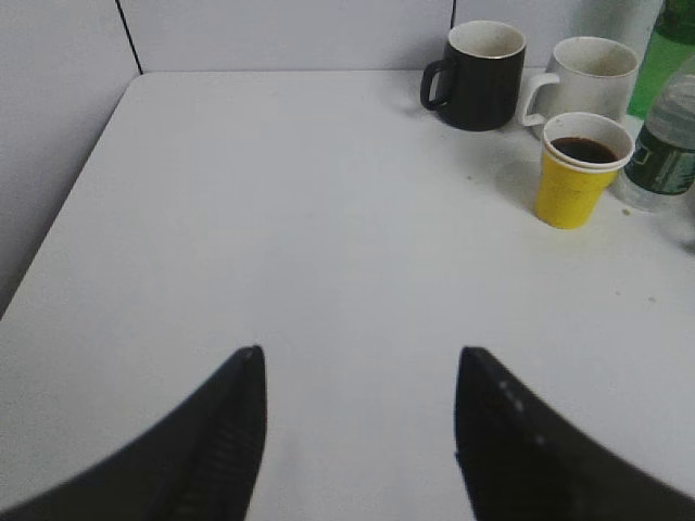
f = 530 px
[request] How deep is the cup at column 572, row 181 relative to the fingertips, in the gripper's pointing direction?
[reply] about 33.6 cm
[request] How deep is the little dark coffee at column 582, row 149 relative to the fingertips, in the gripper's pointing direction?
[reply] about 38.0 cm
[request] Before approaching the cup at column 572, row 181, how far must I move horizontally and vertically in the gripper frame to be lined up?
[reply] right by 18.2 cm, then down by 3.7 cm
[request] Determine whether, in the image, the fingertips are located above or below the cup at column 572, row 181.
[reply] below
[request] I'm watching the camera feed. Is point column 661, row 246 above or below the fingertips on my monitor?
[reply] above
